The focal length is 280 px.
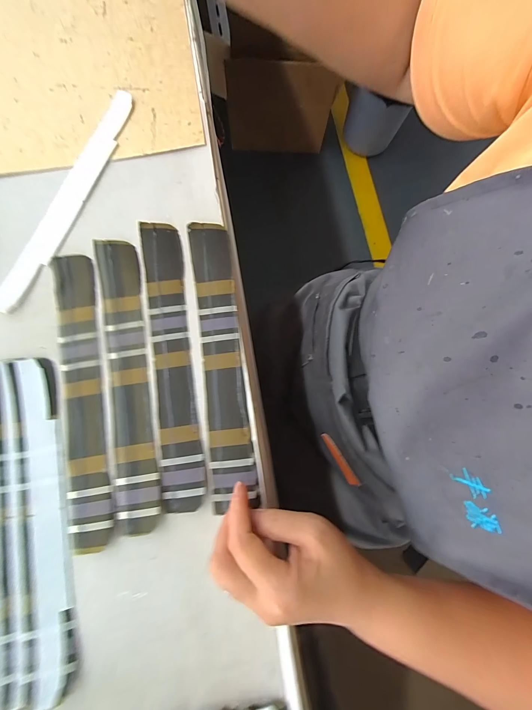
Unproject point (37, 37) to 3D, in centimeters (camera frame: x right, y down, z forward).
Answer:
(-25.9, -36.0, 31.5)

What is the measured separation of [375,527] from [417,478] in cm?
21.9

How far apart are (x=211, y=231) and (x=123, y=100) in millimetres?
185

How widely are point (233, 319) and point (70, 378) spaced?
0.157 m

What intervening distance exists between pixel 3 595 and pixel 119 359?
20.1cm

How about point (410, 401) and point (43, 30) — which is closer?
point (410, 401)

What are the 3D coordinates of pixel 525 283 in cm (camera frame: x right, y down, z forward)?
(13.5, -3.7, 14.5)

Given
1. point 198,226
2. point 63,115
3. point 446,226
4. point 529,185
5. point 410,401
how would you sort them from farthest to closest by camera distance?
point 63,115 → point 198,226 → point 410,401 → point 446,226 → point 529,185

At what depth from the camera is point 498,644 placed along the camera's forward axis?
183 millimetres

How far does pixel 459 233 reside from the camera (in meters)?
0.169

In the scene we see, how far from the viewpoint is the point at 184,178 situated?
287mm

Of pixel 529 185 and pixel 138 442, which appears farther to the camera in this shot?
pixel 138 442

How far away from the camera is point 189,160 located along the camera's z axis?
0.290 m

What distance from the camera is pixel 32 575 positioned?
0.729 ft

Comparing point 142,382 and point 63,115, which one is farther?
point 63,115

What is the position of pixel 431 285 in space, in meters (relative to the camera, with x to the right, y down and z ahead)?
(0.105, -0.044, 0.177)

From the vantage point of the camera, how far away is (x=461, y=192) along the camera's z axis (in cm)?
16.8

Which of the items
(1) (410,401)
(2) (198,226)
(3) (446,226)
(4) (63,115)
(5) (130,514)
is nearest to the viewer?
(3) (446,226)

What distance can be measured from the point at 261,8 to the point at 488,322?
25.3cm

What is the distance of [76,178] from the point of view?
0.938ft

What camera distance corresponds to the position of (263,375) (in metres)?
0.439

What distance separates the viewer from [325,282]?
0.406 meters

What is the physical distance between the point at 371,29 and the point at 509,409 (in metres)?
0.286
